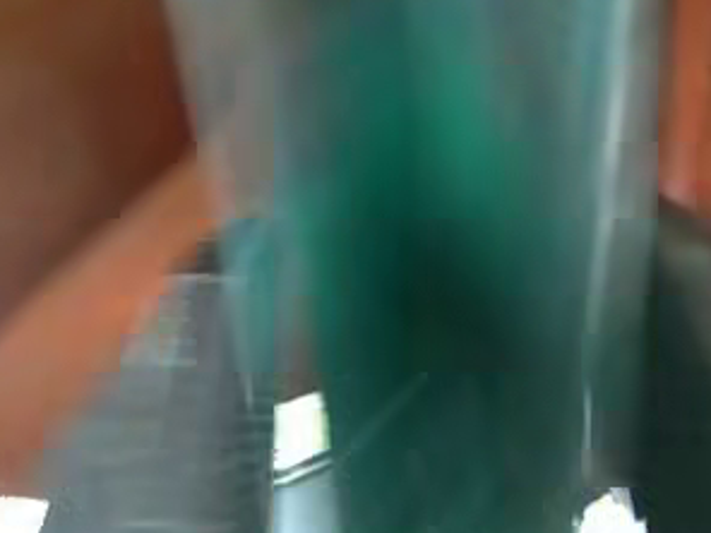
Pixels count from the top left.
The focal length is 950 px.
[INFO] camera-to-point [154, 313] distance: 73 millimetres
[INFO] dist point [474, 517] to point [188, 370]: 26 millimetres
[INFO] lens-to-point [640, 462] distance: 80 millimetres
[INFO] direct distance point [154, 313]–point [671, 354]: 39 millimetres
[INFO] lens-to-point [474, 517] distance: 77 millimetres
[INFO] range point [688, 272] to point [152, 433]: 41 millimetres
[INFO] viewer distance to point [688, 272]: 71 millimetres
